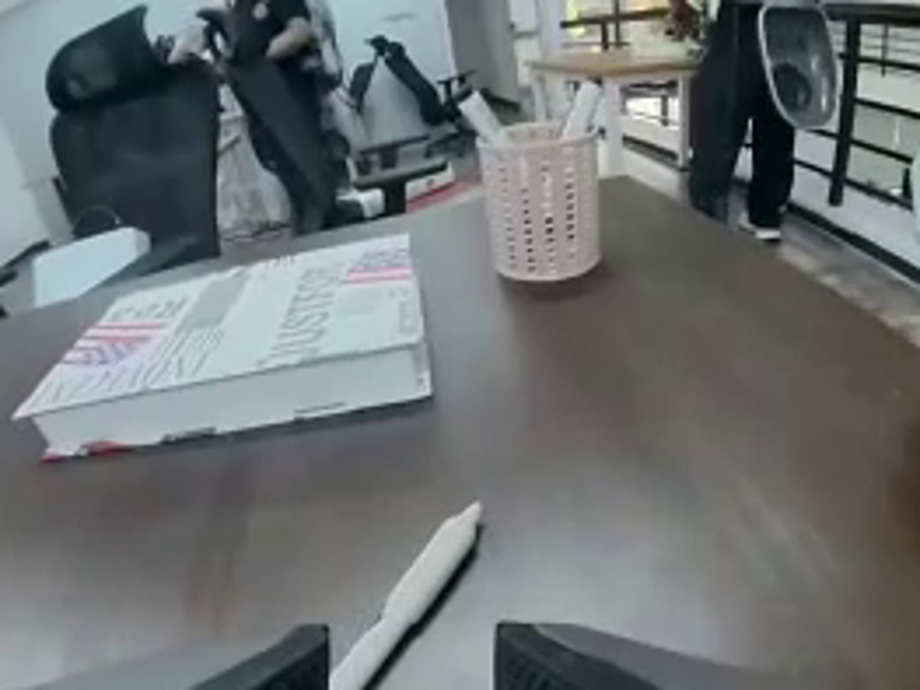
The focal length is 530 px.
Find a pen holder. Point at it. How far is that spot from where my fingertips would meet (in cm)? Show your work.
Where the fingertips would meet: at (446, 612), depth ~ 11.0 cm
Pen holder: at (540, 180), depth ~ 34.7 cm
Ahead = object depth - fingertip depth = 34.7 - 11.0 = 23.7 cm
Right of the fingertips ~ 8.2 cm
Down from the fingertips ~ -18.4 cm
Straight-line distance = sqrt(ahead**2 + right**2 + down**2) = sqrt(23.7**2 + 8.2**2 + (-18.4)**2) = 31.1 cm
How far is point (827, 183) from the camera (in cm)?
227.3
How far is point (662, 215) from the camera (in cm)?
45.9
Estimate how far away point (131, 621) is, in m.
0.191
